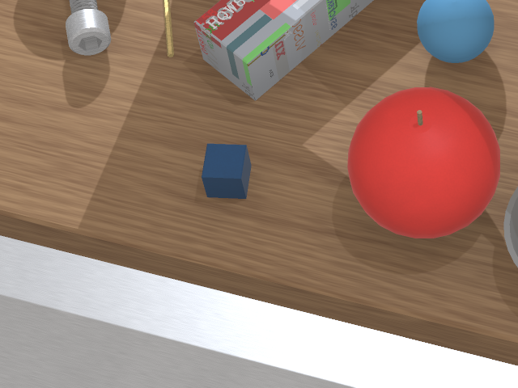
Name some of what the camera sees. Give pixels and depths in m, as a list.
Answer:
- block (227, 170): 0.962 m

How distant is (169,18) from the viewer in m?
1.05

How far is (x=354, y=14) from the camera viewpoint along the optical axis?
3.385 ft

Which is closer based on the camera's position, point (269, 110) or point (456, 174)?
point (456, 174)

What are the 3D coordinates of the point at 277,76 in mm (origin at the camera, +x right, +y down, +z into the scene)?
(10, -67, 1011)

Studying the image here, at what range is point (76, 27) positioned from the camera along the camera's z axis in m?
1.02

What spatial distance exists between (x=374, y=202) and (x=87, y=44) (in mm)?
224

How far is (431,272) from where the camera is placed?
0.94 m

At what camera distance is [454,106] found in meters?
0.91

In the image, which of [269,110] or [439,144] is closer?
[439,144]

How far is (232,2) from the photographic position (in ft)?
3.29

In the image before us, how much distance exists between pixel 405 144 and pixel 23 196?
0.751 ft

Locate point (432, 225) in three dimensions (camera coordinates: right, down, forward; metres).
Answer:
(0.088, 0.016, 0.908)

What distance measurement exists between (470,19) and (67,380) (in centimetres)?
77.0

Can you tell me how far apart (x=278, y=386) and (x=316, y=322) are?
0.07m

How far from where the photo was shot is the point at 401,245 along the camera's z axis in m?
0.95

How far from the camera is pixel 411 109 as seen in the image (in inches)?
35.71
